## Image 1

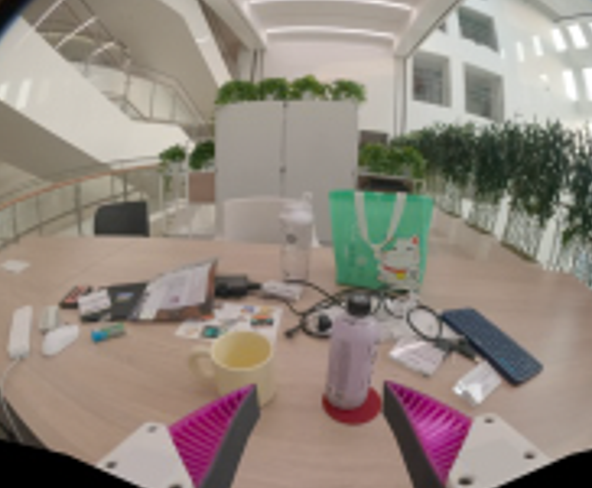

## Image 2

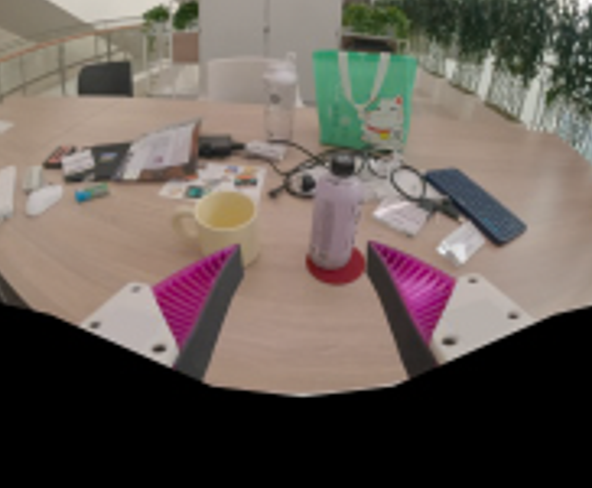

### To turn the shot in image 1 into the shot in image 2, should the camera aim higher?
no

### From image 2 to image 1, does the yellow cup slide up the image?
no

